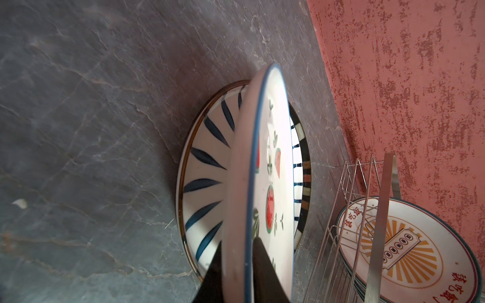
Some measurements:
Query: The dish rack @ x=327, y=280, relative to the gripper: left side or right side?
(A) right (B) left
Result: A
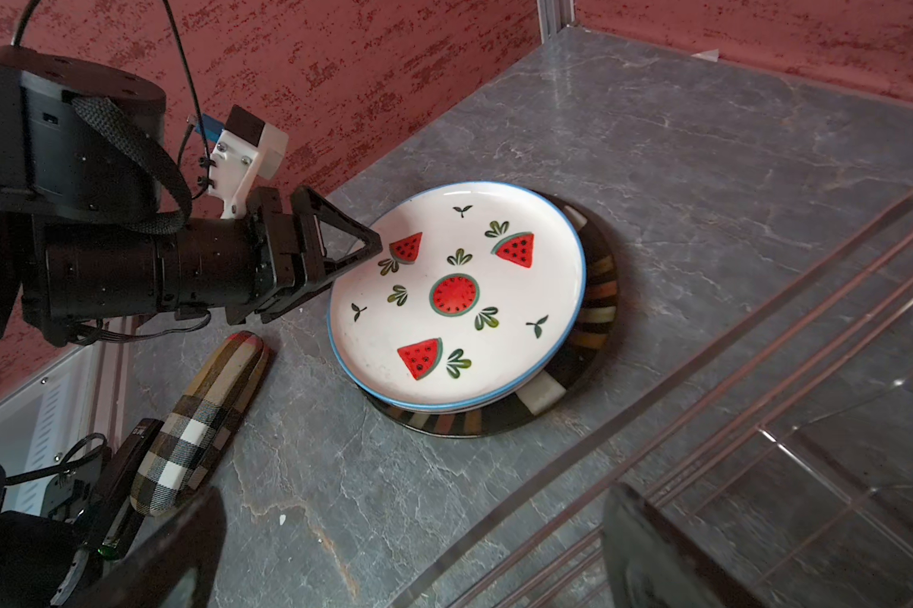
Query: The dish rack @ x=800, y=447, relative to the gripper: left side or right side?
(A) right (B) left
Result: A
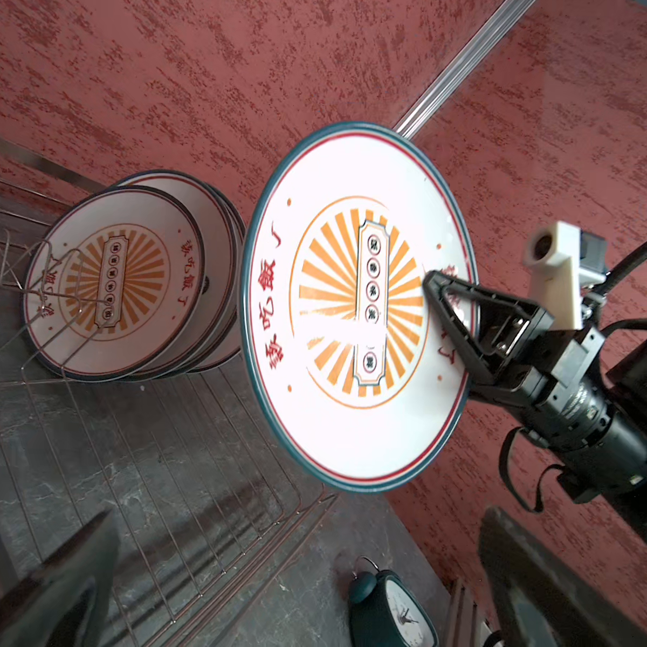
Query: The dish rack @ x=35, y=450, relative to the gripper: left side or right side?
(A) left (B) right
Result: A
